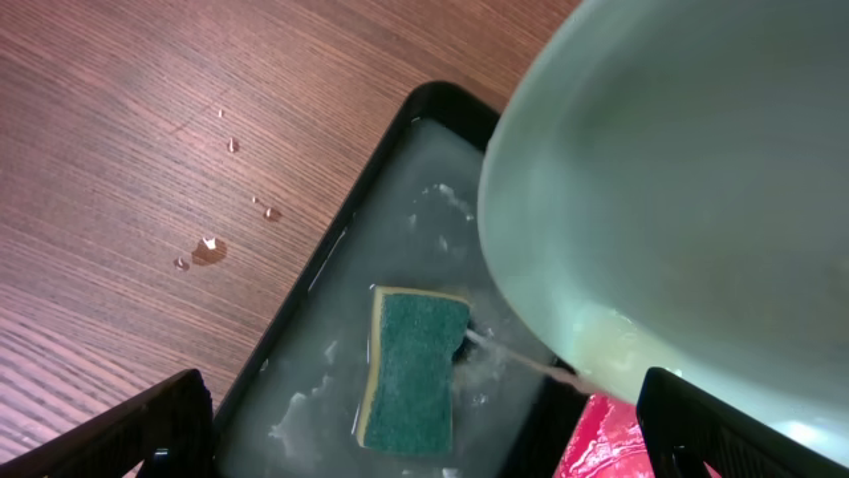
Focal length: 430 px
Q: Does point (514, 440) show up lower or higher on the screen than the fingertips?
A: lower
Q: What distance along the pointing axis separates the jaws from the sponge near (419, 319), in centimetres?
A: 13.3 centimetres
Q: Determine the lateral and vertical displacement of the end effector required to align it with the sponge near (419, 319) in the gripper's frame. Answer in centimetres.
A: left: 0.2 centimetres, down: 7.9 centimetres
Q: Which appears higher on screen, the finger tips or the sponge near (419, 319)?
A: the sponge near (419, 319)
